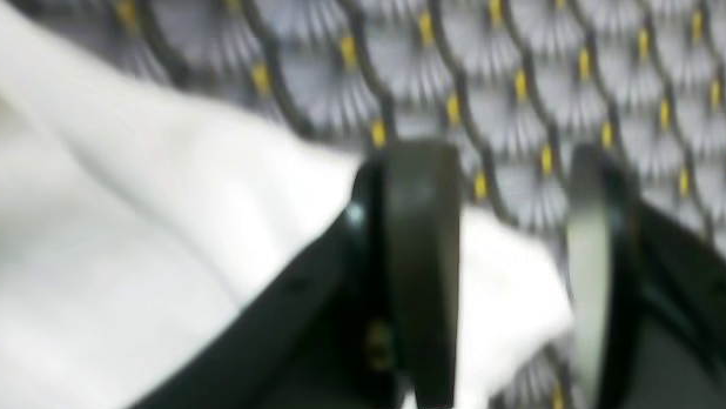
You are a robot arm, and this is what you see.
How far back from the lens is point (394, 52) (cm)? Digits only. 21.4
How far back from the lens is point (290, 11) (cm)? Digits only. 20.9
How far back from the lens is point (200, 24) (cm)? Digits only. 20.5
